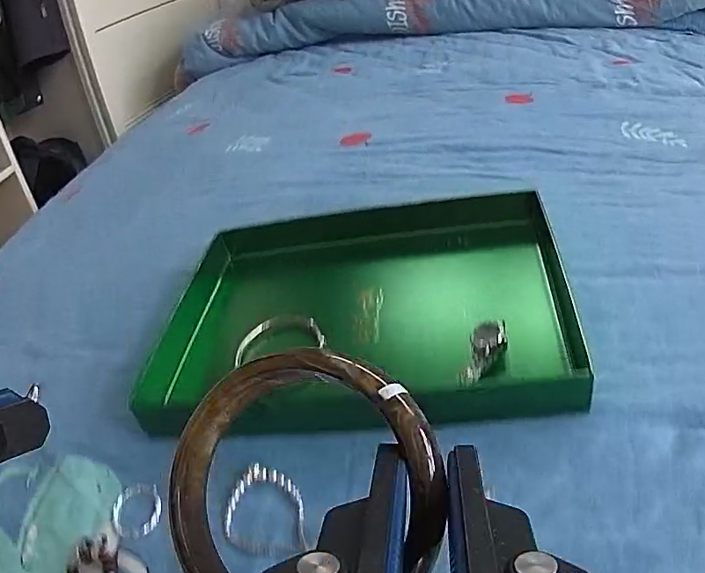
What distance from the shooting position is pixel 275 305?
44.7 cm

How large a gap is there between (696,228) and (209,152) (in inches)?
26.66

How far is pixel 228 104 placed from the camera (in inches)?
41.19

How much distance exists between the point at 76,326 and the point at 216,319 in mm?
176

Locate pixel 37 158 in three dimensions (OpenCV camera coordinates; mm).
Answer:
(-965, -392, 1416)

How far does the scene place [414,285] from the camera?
0.427 m

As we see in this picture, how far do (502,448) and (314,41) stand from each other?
1279mm

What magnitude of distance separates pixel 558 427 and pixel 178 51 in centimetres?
185.9

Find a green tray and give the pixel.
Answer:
(168, 401)

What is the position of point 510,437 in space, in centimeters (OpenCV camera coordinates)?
(8.9, 8.7, 29.3)

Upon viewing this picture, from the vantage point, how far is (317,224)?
493 mm

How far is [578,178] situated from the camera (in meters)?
0.523

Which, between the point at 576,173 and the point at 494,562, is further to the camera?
the point at 576,173

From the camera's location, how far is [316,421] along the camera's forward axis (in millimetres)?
322

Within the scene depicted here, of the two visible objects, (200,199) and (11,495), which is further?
(200,199)

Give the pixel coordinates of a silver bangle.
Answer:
[278,335]

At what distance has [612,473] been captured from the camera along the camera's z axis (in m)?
0.256

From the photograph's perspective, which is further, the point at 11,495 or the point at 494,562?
the point at 11,495

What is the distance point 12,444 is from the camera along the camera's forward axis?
158mm

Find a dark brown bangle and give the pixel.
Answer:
[300,467]
